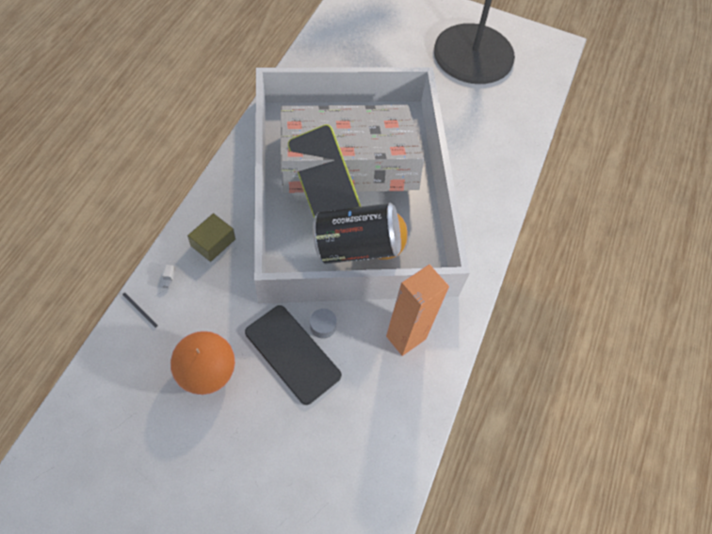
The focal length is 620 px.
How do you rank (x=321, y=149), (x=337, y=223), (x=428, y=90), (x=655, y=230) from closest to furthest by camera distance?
(x=337, y=223), (x=321, y=149), (x=428, y=90), (x=655, y=230)

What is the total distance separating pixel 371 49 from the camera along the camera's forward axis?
3.873 ft

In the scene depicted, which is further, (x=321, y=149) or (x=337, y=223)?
(x=321, y=149)

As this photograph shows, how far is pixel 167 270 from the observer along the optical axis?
0.91 meters

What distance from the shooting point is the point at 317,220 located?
84.8cm

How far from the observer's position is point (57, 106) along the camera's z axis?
206.5 centimetres

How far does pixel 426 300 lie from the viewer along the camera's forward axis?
740 mm

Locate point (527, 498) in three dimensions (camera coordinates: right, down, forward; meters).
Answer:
(0.431, 0.581, 1.564)

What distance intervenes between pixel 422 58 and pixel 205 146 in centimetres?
105.0

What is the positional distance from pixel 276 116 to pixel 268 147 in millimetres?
70

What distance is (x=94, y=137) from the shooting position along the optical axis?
2015mm

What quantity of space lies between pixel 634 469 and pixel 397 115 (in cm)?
117.6

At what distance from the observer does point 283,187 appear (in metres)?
0.94

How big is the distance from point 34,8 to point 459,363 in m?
2.21

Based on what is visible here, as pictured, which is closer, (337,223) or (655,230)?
(337,223)

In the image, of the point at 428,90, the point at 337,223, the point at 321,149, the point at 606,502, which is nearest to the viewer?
the point at 337,223

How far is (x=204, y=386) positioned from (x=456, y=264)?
39.1cm

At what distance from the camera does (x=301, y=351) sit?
0.87 meters

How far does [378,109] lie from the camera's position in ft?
3.36

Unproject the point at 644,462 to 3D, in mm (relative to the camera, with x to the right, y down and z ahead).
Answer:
(752, 510, 1626)

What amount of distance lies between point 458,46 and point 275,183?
1.501 feet

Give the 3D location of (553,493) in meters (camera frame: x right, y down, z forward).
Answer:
(0.498, 0.570, 1.575)
